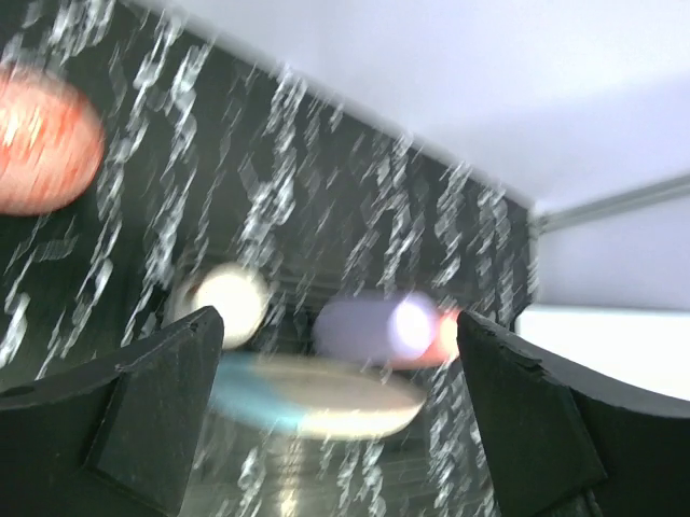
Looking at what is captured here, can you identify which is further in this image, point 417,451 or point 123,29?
point 417,451

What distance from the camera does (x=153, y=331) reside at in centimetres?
43.5

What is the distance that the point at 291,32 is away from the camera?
51.9 cm

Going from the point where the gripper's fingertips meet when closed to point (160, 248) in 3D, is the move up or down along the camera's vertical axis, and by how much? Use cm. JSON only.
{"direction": "up", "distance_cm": 3.5}

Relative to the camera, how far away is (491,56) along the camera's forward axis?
528 millimetres

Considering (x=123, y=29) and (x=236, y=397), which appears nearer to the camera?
(x=236, y=397)

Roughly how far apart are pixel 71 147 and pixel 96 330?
0.569 feet

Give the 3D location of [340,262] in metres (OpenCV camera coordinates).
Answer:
(-0.009, 0.000, 0.591)

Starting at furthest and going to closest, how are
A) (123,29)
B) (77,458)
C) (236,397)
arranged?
(123,29) > (236,397) > (77,458)

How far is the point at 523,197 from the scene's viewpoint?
88.7cm

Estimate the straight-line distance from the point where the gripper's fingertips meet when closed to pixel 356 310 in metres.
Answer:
0.325

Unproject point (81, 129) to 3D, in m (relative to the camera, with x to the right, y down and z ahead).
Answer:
(-0.244, -0.122, 0.382)

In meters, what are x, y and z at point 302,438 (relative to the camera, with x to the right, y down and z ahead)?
(-0.053, 0.214, 0.507)

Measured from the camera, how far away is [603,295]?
0.836 metres

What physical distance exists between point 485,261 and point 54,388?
779mm

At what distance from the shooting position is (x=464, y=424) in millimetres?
670

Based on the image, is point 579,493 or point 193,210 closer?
point 579,493

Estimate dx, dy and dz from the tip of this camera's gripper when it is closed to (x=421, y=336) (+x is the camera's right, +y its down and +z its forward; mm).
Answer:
(80, 59, 293)

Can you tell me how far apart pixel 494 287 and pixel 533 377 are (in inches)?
29.03

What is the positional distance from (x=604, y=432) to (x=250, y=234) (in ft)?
1.593

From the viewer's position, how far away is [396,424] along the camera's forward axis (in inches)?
13.32

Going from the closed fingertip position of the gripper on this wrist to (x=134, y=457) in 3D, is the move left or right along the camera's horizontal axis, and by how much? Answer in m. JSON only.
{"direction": "left", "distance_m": 0.042}

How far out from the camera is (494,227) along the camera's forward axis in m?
0.824

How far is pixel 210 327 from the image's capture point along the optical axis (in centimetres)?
13.4

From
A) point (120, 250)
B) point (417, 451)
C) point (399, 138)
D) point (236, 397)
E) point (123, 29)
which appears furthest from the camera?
point (399, 138)

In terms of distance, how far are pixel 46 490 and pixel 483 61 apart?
602 millimetres

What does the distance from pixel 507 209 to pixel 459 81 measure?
0.364 metres
